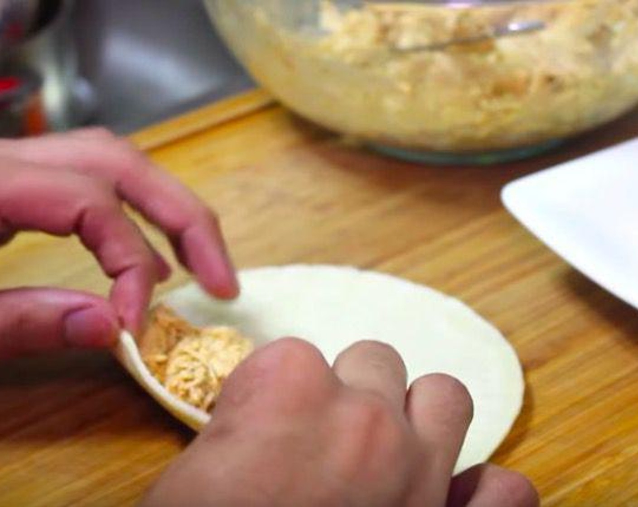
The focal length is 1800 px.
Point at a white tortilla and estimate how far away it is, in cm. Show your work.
Location: (358, 319)
Edge pixels: (163, 300), (520, 370)
Span in pixels = √((520 − 163)² + (370 − 300)²) = 364 px
True span ≈ 13.0 cm
Depth = focal length × true span / span in pixels = 1800 × 13.0 / 364 = 64.3 cm
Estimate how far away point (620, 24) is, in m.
0.702
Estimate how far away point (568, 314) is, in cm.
65.2
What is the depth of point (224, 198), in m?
0.740
